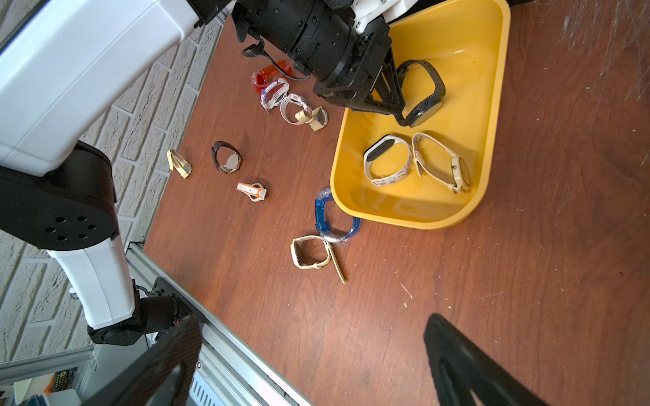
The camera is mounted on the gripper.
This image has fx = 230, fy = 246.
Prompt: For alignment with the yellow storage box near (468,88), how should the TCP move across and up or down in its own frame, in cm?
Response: You'd move 19.2 cm to the right and 7.8 cm up.

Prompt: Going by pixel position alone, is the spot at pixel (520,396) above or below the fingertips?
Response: In the picture, the spot at pixel (520,396) is below the fingertips.

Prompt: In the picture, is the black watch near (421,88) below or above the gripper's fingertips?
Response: In the picture, the black watch near (421,88) is above the gripper's fingertips.

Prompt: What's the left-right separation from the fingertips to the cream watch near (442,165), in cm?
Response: Probably 15.7 cm to the right.

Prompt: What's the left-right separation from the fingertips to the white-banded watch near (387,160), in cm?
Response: Probably 9.8 cm to the right.

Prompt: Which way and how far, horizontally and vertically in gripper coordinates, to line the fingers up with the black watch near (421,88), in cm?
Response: To line the gripper up with the black watch near (421,88) in its own frame, it should move 14.7 cm to the right and 7.6 cm up.

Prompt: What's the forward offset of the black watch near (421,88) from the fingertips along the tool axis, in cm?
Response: 29.2 cm.

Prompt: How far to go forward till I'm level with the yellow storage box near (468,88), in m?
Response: That'd be 0.258 m.

